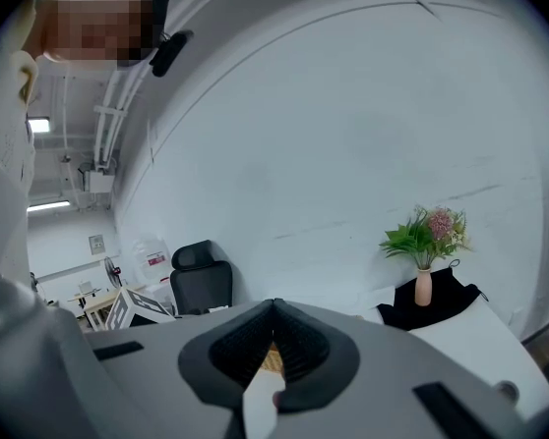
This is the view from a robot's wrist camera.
The distance between the lens and point column 368, row 225 is 492 mm.
The distance between the camera and point column 314, row 89 comes out to 524 mm.
From the lens, point column 349, row 224 is about 525 mm away.
